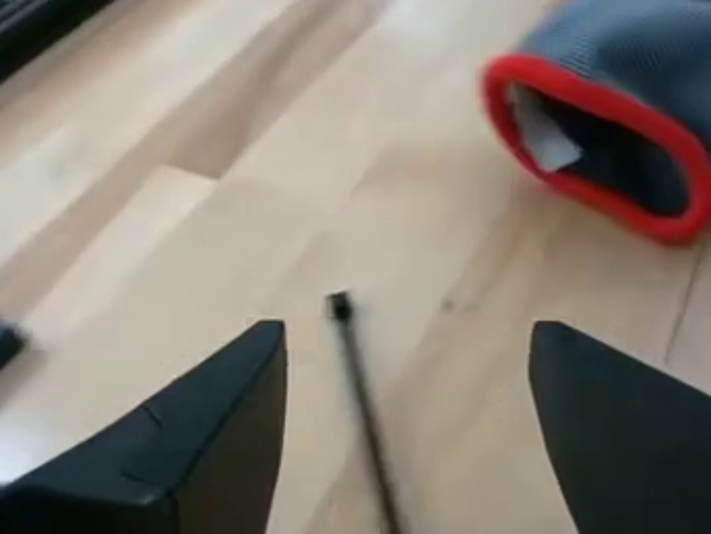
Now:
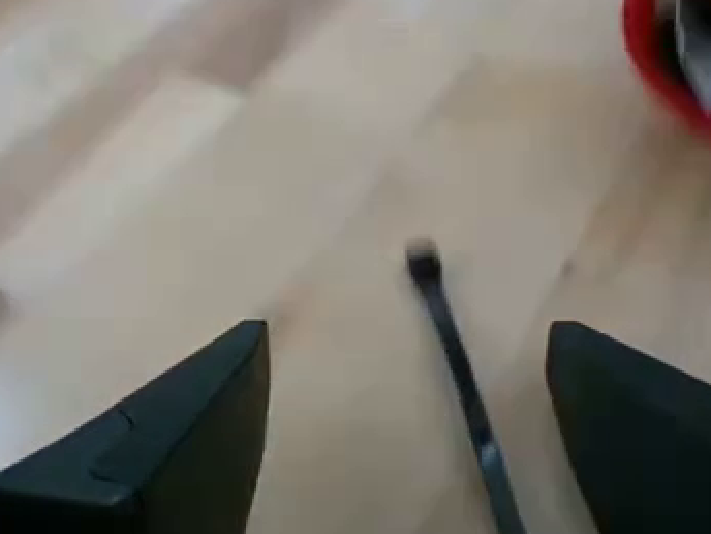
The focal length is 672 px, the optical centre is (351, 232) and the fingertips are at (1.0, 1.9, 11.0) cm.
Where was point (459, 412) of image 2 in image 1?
[361, 426]
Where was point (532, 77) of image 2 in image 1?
[435, 153]
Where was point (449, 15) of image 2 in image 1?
[376, 103]
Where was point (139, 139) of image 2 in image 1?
[136, 221]
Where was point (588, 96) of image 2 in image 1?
[476, 167]
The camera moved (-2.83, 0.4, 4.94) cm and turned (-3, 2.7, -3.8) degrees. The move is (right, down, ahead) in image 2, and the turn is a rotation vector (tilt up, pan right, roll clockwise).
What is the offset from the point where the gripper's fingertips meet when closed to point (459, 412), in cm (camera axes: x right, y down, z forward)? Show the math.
Same point in image 1: (361, 426)
Lens distortion: small
With the camera's turn undone = (361, 426) rotated by (3, -2.7, 3.8) degrees = (318, 388)
Parallax in x = 318 − 459 = -141 px
Pixels from centre = 318 − 351 = -33 px
Depth = (focal length × move right − pixels from centre × move ahead) / parallax = (672 × (-2.83) − (-33) × 4.94) / (-141) = (-1901.76 − (-163.02)) / (-141) = -1738.74 / (-141) = 12.3 cm
Right of the camera = (x − centre x) × depth / focal length = (459 − 351) × 12.3 / 672 = 2.0 cm
Down from the camera = (y − centre y) × depth / focal length = (412 − 232) × 12.3 / 672 = 3.3 cm
Offset = (right, down, depth) − fingertips = (2.0, 3.3, 12.3) − (1.0, 1.9, 11.0) = (1.0, 1.4, 1.3) cm
Would closing now pinch that exact spot? maybe
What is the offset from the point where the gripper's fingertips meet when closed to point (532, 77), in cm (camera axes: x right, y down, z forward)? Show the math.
Same point in image 1: (435, 153)
Lens distortion: small
With the camera's turn undone = (435, 153) rotated by (3, -2.7, 3.8) degrees = (410, 122)
Parallax in x = 410 − 532 = -122 px
Pixels from centre = 410 − 351 = 59 px
Depth = (focal length × move right − pixels from centre × move ahead) / parallax = (672 × (-2.83) − 59 × 4.94) / (-122) = (-1901.76 − 291.46) / (-122) = -2193.22 / (-122) = 18.0 cm
Right of the camera = (x − centre x) × depth / focal length = (532 − 351) × 18.0 / 672 = 4.8 cm
Down from the camera = (y − centre y) × depth / focal length = (77 − 232) × 18.0 / 672 = -4.2 cm
Offset = (right, down, depth) − fingertips = (4.8, -4.2, 18.0) − (1.0, 1.9, 11.0) = (3.8, -6.1, 7.0) cm
Would closing now pinch that exact spot? no
